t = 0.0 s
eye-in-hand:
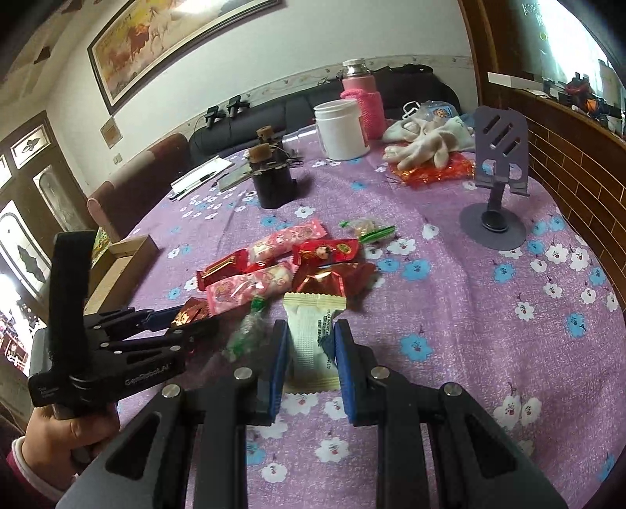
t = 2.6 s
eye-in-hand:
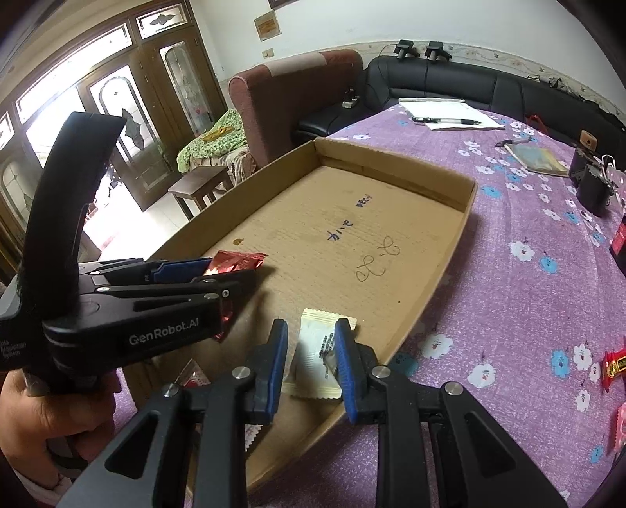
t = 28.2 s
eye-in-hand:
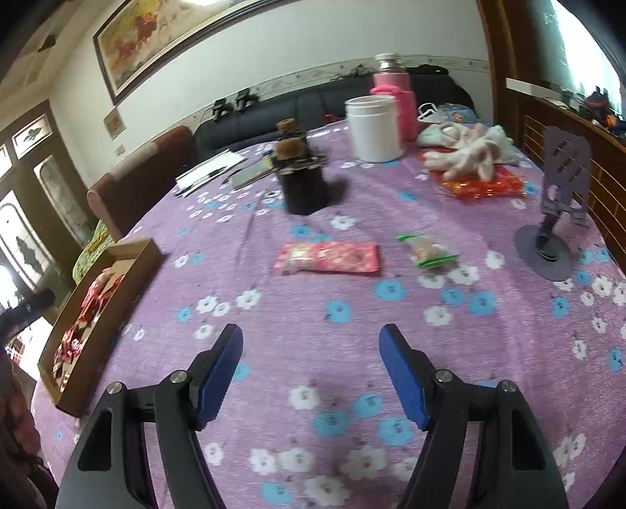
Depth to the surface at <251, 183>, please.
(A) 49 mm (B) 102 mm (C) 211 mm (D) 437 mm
D
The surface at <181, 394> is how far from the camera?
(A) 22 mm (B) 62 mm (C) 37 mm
B
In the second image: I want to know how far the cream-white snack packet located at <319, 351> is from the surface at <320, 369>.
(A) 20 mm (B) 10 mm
B
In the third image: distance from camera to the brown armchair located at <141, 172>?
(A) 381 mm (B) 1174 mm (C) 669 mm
B
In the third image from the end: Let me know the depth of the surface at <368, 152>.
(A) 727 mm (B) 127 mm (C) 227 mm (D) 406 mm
D
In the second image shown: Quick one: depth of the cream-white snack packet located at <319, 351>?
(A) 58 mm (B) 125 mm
B
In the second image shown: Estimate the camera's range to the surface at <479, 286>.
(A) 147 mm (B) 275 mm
A
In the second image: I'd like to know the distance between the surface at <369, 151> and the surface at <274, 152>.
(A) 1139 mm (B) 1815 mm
A
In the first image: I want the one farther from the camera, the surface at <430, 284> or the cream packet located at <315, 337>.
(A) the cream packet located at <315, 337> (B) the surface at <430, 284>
B
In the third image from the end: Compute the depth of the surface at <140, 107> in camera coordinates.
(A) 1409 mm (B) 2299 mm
A
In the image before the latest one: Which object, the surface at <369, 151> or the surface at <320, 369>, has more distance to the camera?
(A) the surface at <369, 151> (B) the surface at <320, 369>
A
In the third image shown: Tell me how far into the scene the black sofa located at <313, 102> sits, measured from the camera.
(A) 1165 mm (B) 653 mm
A
